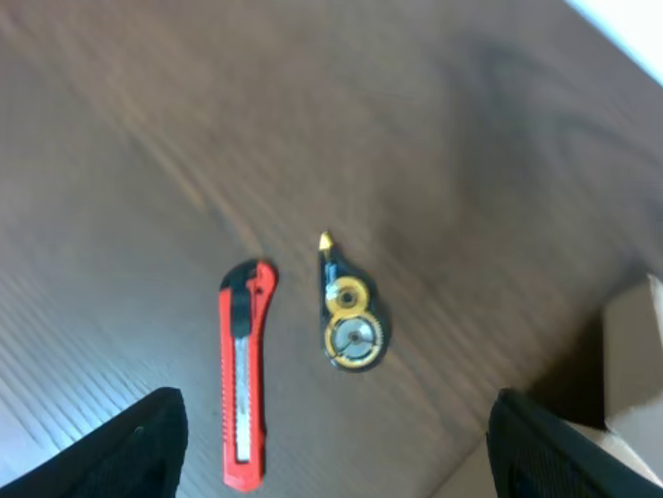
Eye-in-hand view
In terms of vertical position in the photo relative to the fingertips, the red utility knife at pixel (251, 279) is further up.
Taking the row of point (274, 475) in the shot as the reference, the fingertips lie above it.
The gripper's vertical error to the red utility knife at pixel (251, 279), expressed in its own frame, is 80 mm down.
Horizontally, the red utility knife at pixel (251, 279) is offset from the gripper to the left.
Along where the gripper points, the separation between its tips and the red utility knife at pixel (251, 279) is 199 mm.
